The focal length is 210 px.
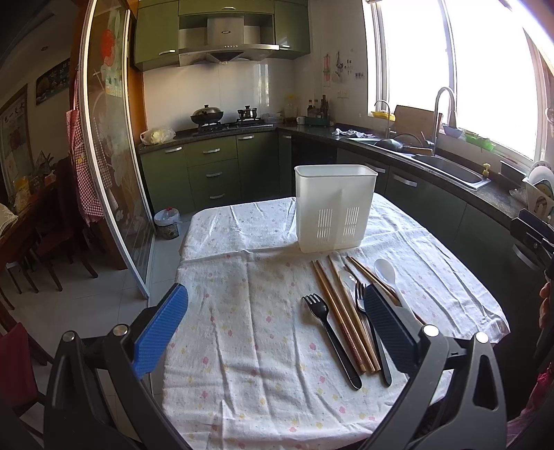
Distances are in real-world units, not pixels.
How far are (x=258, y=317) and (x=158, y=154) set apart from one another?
1.746 m

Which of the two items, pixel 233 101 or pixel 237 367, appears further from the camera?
pixel 233 101

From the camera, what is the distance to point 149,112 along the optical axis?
1.726 meters

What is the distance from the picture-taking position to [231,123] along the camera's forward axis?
199.1 centimetres

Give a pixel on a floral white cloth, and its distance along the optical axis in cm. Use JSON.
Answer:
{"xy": [249, 312], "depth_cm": 29.8}

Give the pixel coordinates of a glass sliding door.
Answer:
[111, 166]

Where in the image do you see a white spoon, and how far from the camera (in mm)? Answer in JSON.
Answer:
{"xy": [386, 271], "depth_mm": 347}

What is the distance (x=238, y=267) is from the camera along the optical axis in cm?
38.3

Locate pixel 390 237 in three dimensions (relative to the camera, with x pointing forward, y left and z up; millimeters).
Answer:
(431, -259, -25)

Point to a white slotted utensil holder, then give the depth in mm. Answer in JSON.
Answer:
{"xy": [334, 208], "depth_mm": 363}

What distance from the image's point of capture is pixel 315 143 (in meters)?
1.345

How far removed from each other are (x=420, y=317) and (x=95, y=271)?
208.8 cm

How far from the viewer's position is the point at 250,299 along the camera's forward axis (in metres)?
0.320

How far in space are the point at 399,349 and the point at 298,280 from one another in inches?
11.49

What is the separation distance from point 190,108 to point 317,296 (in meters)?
2.305

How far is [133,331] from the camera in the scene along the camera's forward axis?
0.213ft

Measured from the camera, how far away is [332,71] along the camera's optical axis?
1.609 m

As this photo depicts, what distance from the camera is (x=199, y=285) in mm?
348

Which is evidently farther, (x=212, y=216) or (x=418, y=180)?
(x=418, y=180)

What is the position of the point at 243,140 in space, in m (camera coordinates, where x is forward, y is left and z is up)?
(1.786, 0.285, 0.775)

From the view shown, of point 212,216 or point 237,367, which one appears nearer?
point 237,367

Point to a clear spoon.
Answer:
(347,278)
